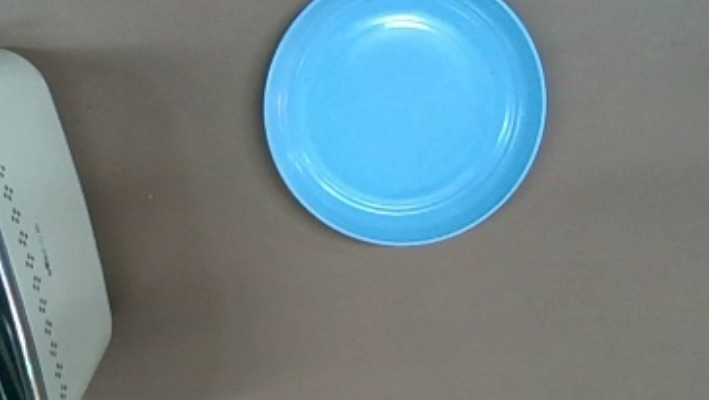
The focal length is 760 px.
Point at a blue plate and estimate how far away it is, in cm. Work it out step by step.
Position in the image: (404, 100)
Edge pixels: (265, 104), (545, 104)
Size in pixels = 545 - 265 = 280 px
True size ~ 19.9 cm
Distance from the camera = focal length * true size / size in pixels = 760 * 19.9 / 280 = 54.0 cm
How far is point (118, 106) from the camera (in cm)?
55.3
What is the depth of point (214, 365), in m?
0.59
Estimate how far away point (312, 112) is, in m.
0.55
